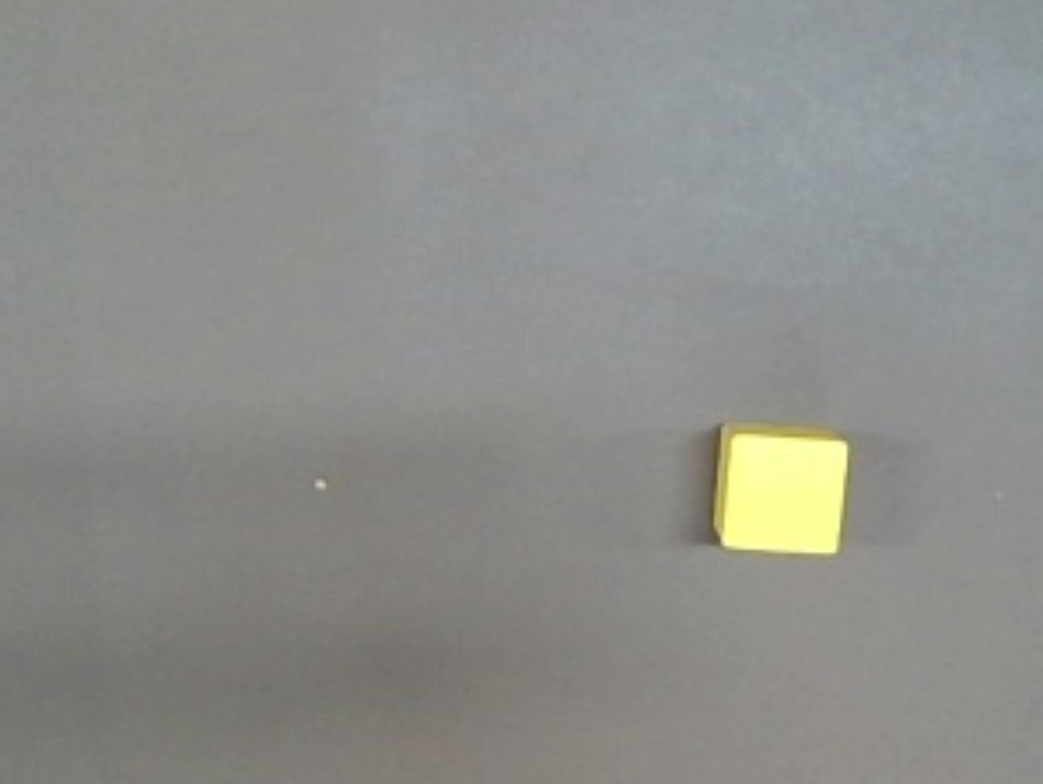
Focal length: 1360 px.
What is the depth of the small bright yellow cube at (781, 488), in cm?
57.2
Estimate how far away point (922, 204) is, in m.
0.59
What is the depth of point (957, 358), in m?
0.61
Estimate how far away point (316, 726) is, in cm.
64.9
